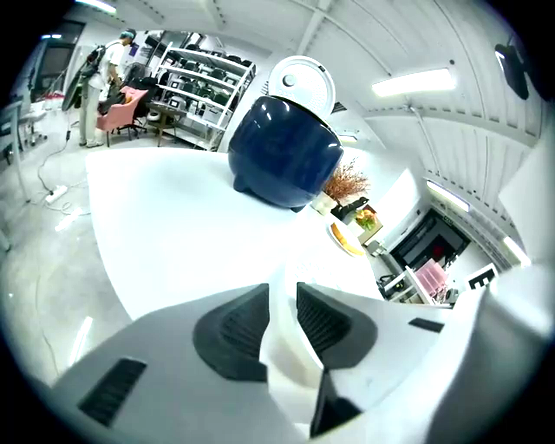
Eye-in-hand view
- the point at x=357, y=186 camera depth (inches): 18
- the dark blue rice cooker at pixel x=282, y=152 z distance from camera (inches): 9
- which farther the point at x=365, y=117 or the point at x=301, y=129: point at x=365, y=117
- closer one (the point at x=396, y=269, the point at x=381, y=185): point at x=381, y=185
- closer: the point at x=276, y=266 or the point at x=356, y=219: point at x=276, y=266
